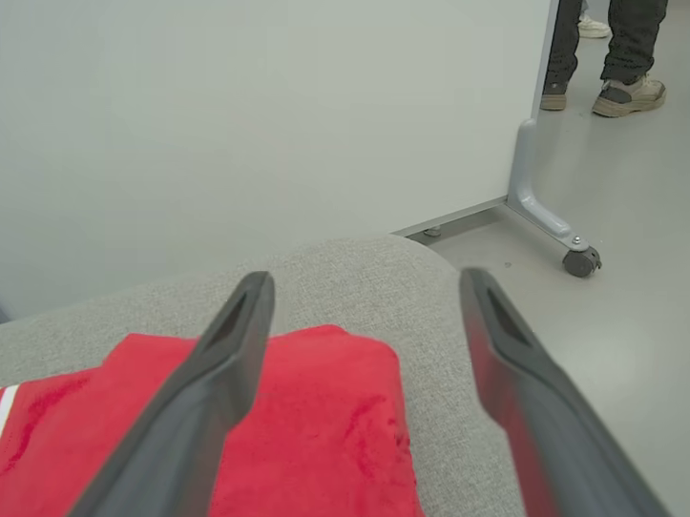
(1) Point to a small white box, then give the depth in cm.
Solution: I can't see the small white box here.
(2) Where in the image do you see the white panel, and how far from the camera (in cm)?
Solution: (215, 95), 58.9 cm
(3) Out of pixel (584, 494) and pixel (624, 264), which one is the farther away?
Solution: It would be pixel (624, 264).
